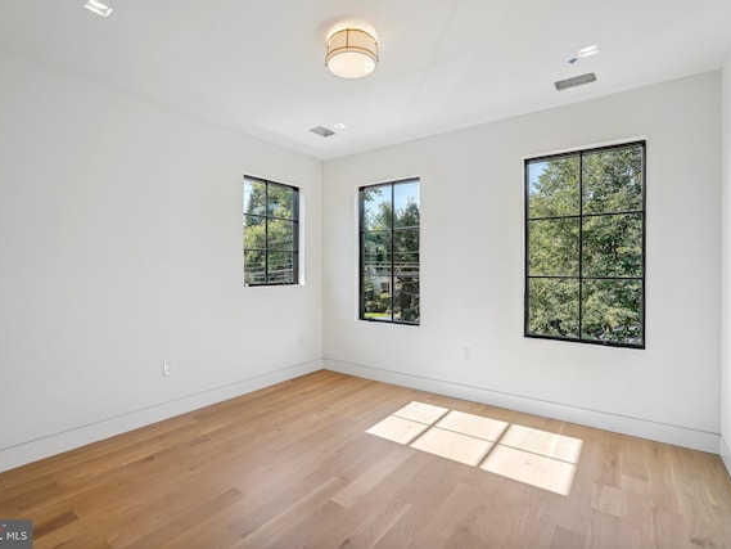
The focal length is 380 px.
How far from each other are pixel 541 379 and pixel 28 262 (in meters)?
4.12

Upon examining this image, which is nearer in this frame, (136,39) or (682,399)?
(136,39)

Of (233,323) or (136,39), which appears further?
(233,323)

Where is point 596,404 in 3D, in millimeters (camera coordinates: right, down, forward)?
(1902, 1071, 3220)

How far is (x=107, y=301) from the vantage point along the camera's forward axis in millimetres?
2954

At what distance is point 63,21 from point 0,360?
214 centimetres

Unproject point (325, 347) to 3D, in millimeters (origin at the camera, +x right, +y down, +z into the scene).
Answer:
(-538, 977, 5091)

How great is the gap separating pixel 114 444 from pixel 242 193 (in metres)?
2.50

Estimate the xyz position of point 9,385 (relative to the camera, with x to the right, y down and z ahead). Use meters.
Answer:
(-2.36, 0.73, 2.47)

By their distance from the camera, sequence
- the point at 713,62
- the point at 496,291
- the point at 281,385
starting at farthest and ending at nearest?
1. the point at 281,385
2. the point at 496,291
3. the point at 713,62

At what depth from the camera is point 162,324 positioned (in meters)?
3.32

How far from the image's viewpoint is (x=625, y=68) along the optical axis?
277cm

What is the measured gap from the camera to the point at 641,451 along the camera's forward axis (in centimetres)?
282

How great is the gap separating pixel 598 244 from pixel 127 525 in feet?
12.6

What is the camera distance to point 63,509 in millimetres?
2060

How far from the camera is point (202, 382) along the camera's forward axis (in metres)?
3.65

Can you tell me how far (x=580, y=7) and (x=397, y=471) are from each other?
2.94m

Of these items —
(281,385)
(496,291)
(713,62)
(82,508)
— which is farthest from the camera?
(281,385)

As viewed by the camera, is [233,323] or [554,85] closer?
[554,85]

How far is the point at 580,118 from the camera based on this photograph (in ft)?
10.8

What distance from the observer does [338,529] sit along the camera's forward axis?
1.95 meters

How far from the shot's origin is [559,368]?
11.1ft

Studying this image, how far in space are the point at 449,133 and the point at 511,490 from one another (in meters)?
3.23
